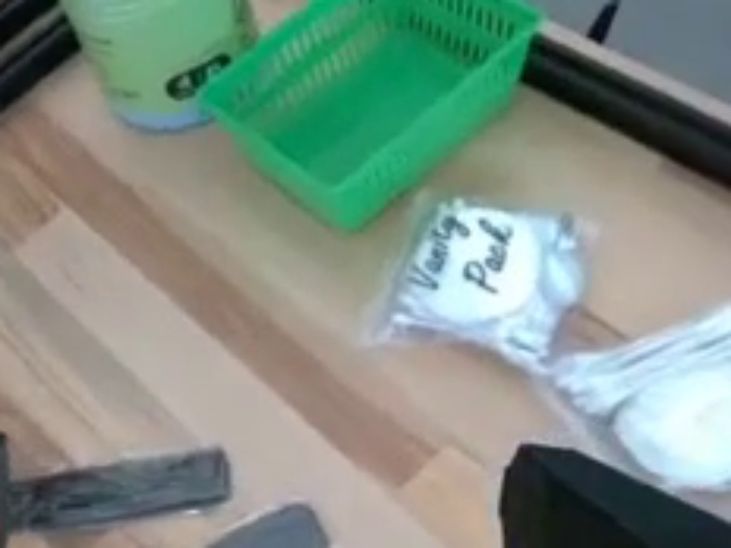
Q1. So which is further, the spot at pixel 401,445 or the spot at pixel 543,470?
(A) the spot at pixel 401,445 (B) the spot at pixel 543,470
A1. (A)

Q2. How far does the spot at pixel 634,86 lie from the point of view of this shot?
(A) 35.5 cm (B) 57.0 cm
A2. (B)

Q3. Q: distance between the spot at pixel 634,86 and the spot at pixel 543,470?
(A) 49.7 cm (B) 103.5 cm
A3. (A)

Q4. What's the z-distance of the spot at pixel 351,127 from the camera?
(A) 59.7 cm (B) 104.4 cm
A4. (A)

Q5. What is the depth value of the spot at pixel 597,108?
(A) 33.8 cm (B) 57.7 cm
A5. (B)

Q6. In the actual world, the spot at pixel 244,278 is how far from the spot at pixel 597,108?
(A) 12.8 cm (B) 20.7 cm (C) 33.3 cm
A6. (B)

